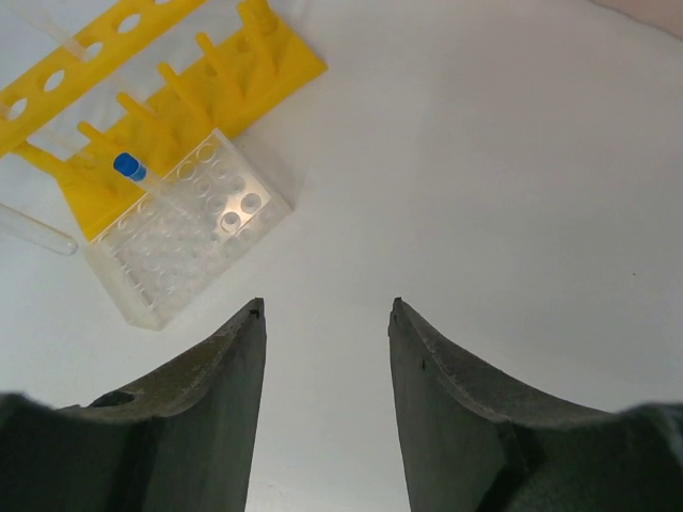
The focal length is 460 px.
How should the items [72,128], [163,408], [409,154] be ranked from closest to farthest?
[163,408] → [409,154] → [72,128]

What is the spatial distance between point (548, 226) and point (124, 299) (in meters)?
0.304

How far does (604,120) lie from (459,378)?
11.56 inches

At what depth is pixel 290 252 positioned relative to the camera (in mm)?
327

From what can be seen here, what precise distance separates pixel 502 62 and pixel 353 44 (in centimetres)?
11.6

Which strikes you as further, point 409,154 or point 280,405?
point 409,154

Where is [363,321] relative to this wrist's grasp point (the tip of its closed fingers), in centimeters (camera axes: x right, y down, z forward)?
(1.9, 2.6, 15.3)

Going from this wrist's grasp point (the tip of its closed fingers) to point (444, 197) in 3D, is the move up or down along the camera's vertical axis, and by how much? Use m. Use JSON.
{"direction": "up", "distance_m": 0.057}

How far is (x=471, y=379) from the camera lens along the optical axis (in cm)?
8.5

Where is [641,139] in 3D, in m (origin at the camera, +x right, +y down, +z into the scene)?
(0.195, -0.076, 0.299)

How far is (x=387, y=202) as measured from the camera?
1.060 feet

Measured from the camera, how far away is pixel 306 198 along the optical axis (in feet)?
1.105

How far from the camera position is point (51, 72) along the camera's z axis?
30.9cm

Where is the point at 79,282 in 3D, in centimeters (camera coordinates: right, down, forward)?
(-20.7, 2.1, 35.7)

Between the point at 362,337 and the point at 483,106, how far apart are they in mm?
185

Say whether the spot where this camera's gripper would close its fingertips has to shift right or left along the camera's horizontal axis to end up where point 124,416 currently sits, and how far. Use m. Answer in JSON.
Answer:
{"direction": "left", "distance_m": 0.023}

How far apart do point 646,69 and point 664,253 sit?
0.427 feet

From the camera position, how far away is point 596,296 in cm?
27.8

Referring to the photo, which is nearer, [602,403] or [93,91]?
[602,403]

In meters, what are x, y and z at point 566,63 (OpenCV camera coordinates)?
(0.159, -0.136, 0.326)

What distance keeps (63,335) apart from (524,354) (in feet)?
1.082

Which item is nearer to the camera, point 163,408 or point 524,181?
point 163,408

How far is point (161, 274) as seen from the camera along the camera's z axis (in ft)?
1.119

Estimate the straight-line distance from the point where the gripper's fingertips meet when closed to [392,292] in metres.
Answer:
0.159

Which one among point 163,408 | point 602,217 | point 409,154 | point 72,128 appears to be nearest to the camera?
point 163,408

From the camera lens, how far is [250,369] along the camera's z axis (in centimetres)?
11.3

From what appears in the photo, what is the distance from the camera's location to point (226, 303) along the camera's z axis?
32.6 cm
